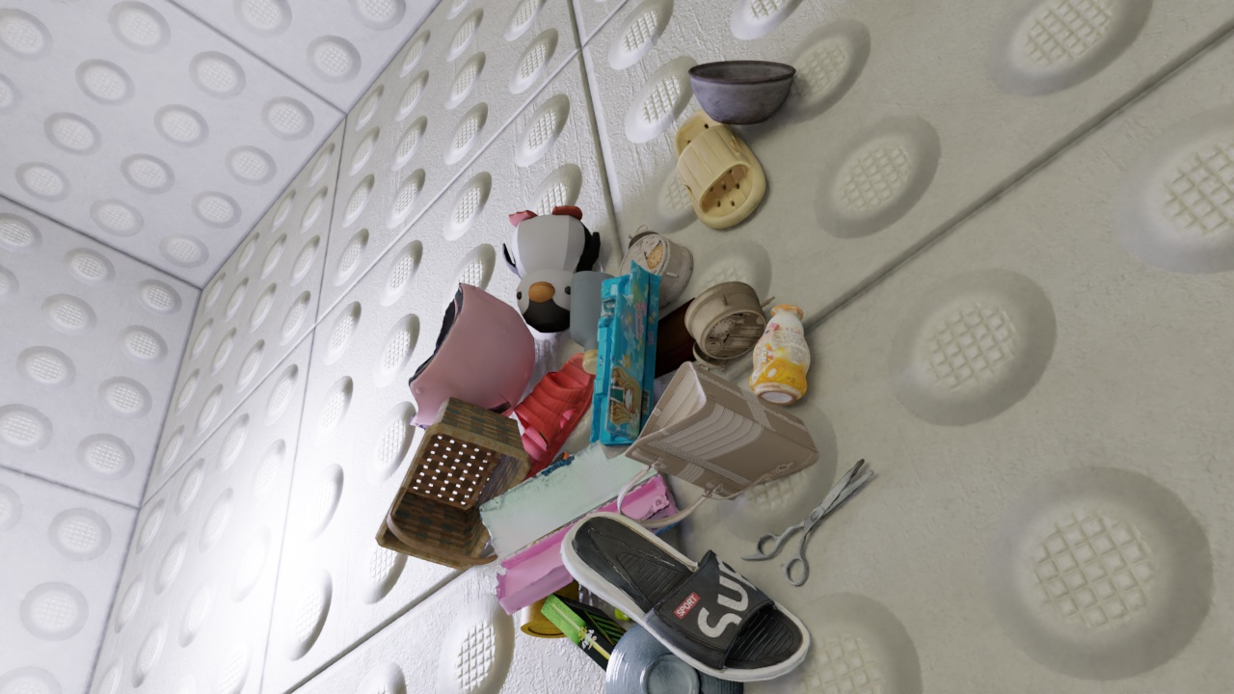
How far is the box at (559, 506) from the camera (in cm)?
105.9
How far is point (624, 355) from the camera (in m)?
1.089
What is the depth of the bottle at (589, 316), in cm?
126.9
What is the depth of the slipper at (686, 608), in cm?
86.2
